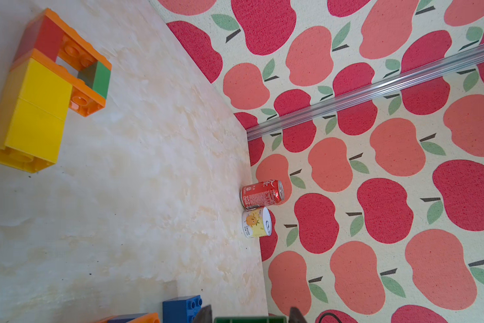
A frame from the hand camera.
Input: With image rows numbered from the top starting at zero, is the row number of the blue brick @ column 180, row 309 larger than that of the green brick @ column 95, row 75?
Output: yes
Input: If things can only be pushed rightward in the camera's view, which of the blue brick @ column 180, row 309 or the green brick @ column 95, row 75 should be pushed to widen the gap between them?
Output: the blue brick
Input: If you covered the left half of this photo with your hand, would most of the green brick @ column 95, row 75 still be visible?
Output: no
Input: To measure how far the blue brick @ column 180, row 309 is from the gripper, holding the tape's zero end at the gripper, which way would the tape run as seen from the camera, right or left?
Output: left
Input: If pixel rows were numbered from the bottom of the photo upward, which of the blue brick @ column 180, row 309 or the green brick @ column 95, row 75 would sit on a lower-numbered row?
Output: the blue brick
